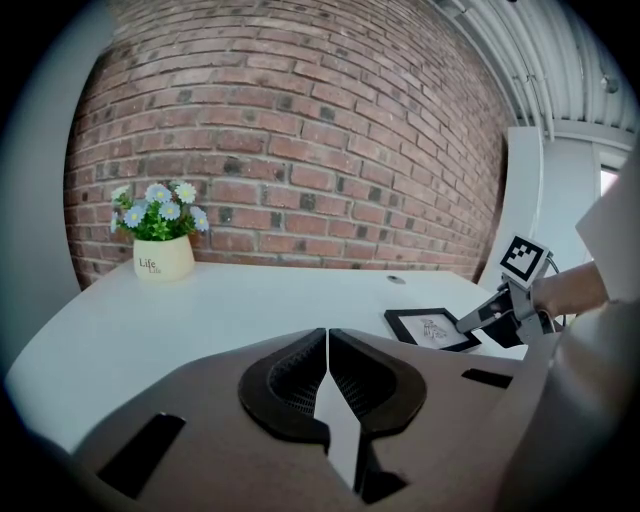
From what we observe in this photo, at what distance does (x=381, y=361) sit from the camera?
6.2 cm

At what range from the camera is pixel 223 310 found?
19.8cm

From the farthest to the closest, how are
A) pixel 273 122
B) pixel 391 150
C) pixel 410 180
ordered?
pixel 410 180 → pixel 391 150 → pixel 273 122

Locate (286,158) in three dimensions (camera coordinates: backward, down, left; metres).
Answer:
(-0.310, -0.224, 0.083)

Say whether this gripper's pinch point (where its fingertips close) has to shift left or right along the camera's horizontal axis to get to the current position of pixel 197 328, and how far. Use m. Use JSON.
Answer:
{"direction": "left", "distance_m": 0.171}

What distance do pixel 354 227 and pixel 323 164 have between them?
0.189m

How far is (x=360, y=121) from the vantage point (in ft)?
1.046

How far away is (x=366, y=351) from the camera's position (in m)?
0.072

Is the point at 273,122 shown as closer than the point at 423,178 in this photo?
Yes

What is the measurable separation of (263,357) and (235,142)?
395 millimetres

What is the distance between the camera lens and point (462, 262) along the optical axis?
0.723m

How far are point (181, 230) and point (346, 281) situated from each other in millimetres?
369

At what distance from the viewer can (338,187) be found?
0.372 m

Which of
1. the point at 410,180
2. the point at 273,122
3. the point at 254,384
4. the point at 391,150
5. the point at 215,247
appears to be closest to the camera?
the point at 254,384

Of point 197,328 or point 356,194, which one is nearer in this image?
point 197,328

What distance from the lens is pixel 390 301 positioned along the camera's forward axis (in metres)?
0.309

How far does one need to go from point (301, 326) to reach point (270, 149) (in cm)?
36.4

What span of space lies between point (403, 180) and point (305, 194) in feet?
1.040

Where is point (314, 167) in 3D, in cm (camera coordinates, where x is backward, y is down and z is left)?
(-33.6, -21.3, 2.0)

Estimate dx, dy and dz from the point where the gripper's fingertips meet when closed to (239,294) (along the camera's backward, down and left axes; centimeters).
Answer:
(-13.3, 1.5, 15.4)

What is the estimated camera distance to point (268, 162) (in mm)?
302

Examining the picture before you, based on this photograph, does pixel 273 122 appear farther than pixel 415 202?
No

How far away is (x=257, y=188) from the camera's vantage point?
1.036 ft

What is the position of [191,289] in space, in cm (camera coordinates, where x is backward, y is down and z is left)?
(-21.5, 6.0, 23.0)

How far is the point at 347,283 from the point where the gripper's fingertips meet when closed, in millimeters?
254

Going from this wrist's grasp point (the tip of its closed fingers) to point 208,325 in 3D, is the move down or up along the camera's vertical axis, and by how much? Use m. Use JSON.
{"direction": "down", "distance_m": 0.041}

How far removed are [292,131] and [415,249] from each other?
56.2 centimetres
